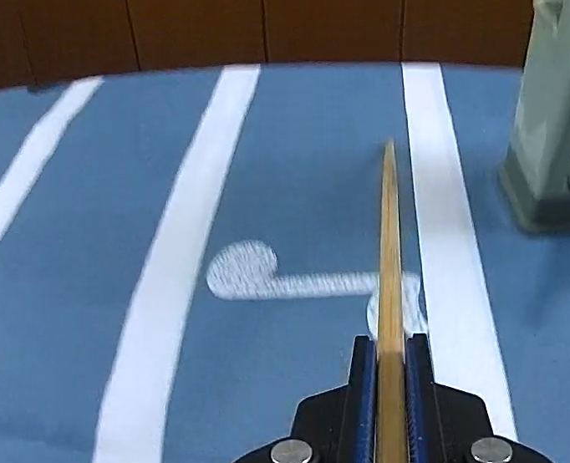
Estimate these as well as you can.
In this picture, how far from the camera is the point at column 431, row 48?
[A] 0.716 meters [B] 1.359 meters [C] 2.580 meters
B

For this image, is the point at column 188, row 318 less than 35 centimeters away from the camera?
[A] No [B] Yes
B

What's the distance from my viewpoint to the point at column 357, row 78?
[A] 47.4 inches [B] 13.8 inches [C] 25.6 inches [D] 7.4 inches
B

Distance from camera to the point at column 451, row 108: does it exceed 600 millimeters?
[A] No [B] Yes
A

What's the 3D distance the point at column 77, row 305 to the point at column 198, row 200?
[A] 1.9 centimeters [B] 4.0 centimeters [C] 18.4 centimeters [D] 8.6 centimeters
D

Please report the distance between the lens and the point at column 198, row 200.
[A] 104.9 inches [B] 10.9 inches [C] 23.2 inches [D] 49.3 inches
B

